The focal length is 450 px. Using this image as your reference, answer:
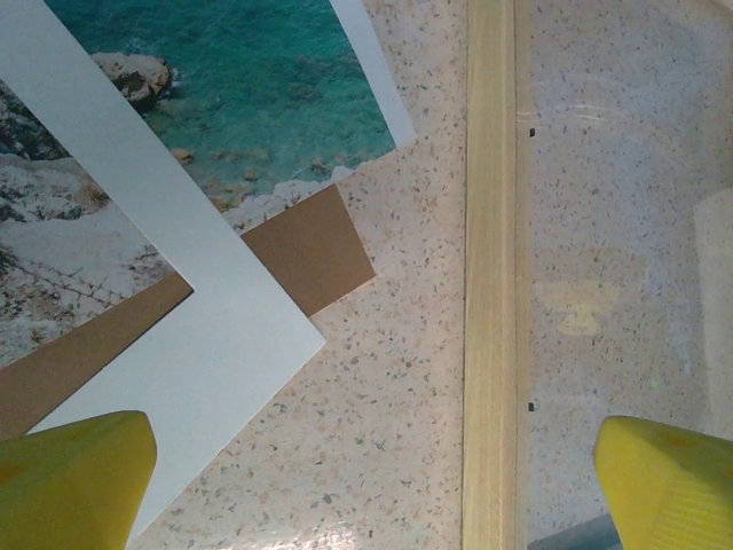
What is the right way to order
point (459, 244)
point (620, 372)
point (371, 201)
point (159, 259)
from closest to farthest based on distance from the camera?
point (159, 259)
point (371, 201)
point (459, 244)
point (620, 372)

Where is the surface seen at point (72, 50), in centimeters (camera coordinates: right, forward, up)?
(-9.5, 14.2, 7.2)

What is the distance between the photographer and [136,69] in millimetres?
151

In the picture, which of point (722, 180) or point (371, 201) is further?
point (722, 180)

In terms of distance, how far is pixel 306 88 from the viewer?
184mm

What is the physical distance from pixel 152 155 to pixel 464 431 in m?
0.185

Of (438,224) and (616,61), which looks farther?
(616,61)

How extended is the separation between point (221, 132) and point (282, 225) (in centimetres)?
4.1

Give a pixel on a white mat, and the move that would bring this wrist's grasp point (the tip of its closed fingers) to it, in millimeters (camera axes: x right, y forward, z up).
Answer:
[207, 332], offset (-59, 69, 13)

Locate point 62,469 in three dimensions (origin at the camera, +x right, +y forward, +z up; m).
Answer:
(-0.047, 0.068, -0.030)

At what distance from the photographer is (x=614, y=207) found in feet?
0.983

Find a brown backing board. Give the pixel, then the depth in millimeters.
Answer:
(310, 259), 184 millimeters

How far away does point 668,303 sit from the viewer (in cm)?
33.2

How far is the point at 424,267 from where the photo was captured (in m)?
0.215

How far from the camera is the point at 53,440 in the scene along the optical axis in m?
0.075

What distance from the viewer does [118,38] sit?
0.149 m

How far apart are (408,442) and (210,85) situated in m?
0.173

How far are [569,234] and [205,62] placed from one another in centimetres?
22.2

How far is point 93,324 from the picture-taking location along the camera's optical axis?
14.3cm
